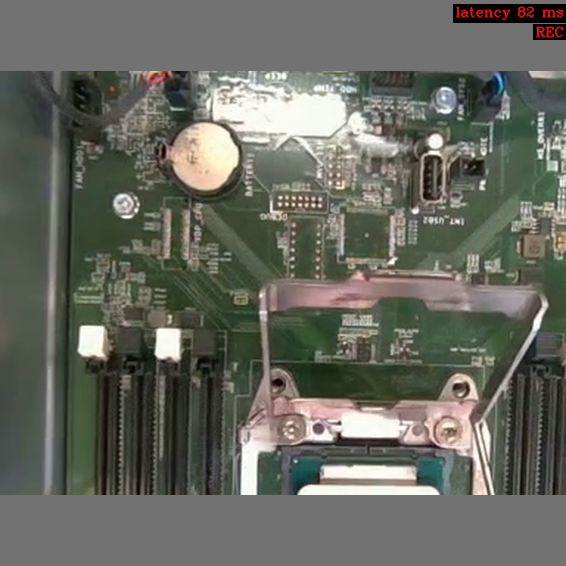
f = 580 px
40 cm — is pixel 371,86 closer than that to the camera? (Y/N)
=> Y
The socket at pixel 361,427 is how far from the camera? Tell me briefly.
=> Close to 17.1 cm.
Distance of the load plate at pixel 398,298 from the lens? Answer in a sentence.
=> It's about 17.7 cm away.
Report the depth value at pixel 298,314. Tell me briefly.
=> 17.7 cm or so.
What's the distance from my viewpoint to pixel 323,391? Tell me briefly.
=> 17.7 cm.
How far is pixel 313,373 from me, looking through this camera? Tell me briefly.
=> About 17.7 cm from the camera.
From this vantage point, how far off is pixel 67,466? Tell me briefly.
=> Estimated at 17.6 cm.
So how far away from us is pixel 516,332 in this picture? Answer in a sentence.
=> It's 17.3 cm away.
